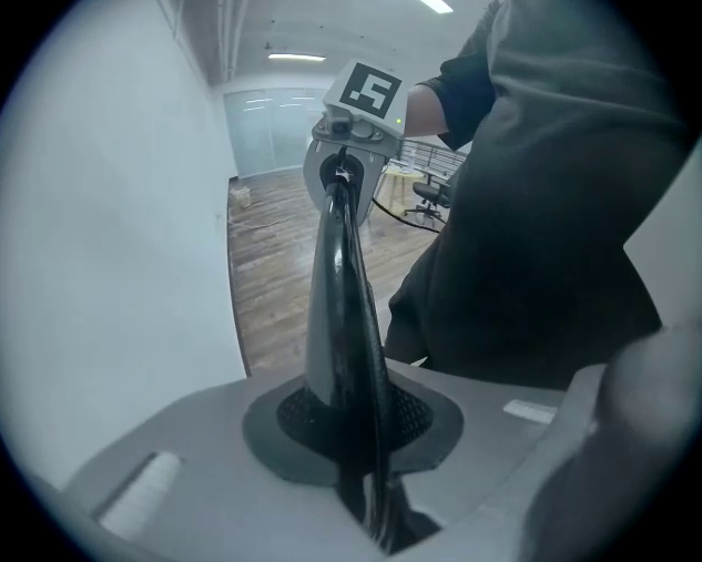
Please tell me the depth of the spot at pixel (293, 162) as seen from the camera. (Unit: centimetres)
Close to 410.4cm.

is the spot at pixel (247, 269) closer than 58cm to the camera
no

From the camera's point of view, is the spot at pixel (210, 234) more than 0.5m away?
yes

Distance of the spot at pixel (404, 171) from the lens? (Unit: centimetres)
The depth is 145.9cm.

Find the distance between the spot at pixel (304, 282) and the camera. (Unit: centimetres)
Maybe 135.5cm.

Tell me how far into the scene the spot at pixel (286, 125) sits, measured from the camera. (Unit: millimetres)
I'd estimate 3269mm.

